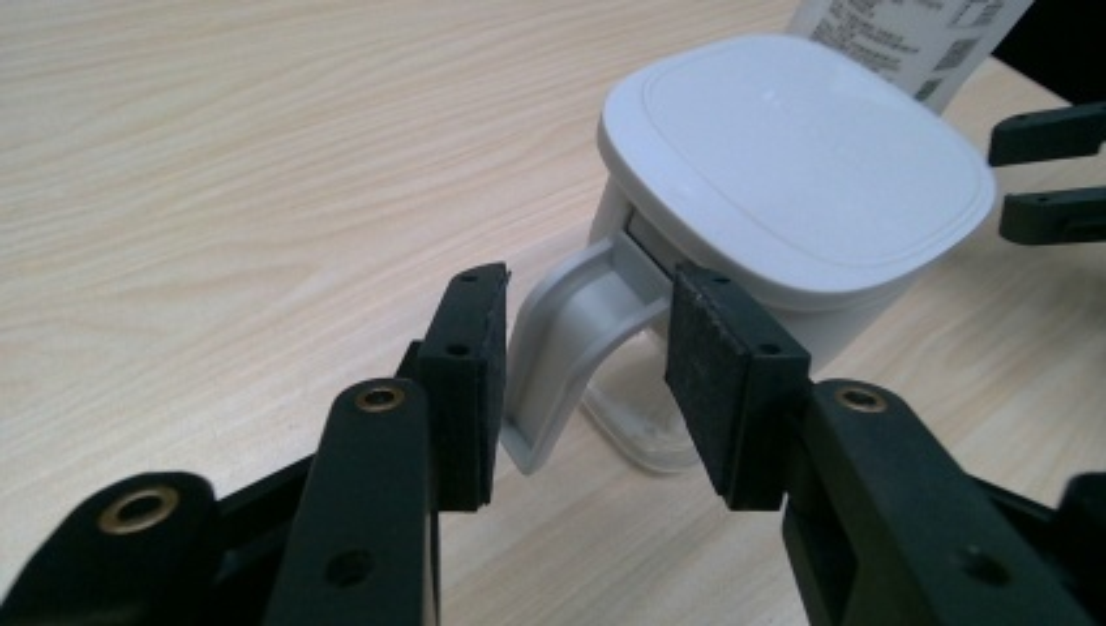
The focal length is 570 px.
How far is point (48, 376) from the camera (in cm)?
18.5
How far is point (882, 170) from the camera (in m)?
0.123
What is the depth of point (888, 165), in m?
0.124
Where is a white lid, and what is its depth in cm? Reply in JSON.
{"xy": [807, 183], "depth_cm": 11.8}
